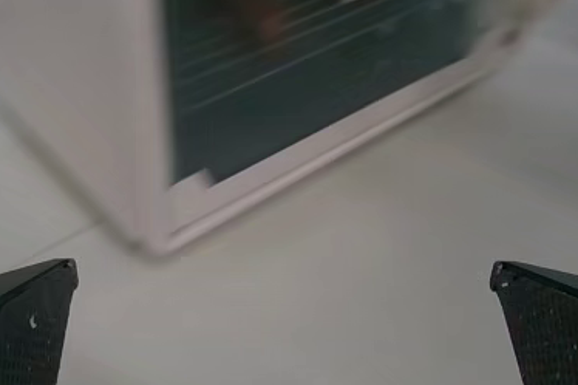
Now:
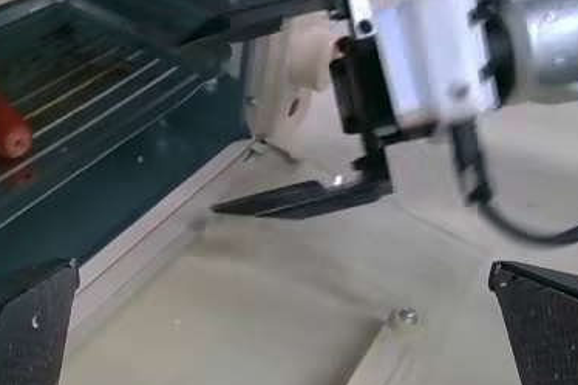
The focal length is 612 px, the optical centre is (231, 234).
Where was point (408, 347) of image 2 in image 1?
out of view
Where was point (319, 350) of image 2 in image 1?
[511, 246]
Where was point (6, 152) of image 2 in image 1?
[260, 36]
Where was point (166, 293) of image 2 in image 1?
[374, 178]
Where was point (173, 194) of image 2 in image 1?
[394, 93]
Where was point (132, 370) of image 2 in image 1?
[336, 230]
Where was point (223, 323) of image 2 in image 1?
[422, 210]
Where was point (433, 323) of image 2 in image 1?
out of view
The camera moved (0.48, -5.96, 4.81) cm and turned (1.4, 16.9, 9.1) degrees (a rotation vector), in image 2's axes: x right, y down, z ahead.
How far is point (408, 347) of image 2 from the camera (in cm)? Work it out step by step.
Match in image 1: out of view, so can't triangulate
Depth by eye ≈ 31.4 cm
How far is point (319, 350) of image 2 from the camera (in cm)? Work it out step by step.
Match in image 1: (511, 246)
Lens distortion: small
Corrected for the turn = (511, 246) rotated by (-1.4, -16.9, -9.1) degrees = (314, 232)
Parallax in y = 232 − 350 = -118 px
Pixels from centre = 232 − 234 = -2 px
Depth = (focal length × move down − pixels from centre × move ahead) ÷ parallax = (612 × (-5.96) − (-2) × 4.81) ÷ (-118) = (-3647.52 − (-9.62)) ÷ (-118) = -3637.9 ÷ (-118) = 30.8 cm
